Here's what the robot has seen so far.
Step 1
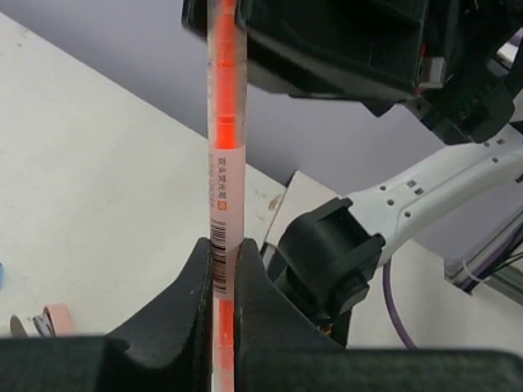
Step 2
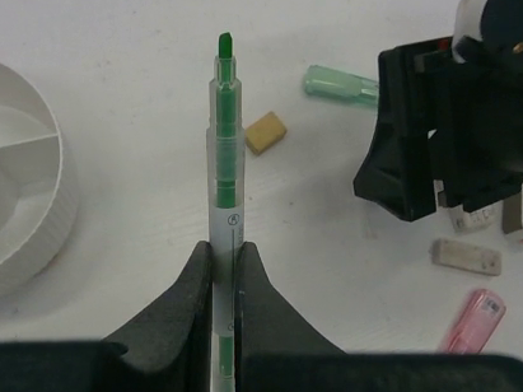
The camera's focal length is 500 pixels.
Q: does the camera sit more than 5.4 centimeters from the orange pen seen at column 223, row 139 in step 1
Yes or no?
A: yes
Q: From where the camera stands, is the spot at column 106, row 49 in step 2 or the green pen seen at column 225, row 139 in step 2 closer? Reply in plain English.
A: Going with the green pen seen at column 225, row 139 in step 2.
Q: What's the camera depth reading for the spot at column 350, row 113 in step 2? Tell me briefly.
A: Looks like 43.7 centimeters.
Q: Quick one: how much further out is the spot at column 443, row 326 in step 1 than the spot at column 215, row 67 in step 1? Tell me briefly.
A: 53.9 centimeters behind.
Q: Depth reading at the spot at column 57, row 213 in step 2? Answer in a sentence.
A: The camera is 29.7 centimeters from the spot at column 57, row 213 in step 2.
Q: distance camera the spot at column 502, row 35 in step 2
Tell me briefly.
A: Depth: 17.9 centimeters.
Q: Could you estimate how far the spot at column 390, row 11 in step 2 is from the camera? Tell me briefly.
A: Approximately 47.8 centimeters.
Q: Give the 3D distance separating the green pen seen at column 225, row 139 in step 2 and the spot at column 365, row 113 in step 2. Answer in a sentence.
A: It comes to 34.3 centimeters.
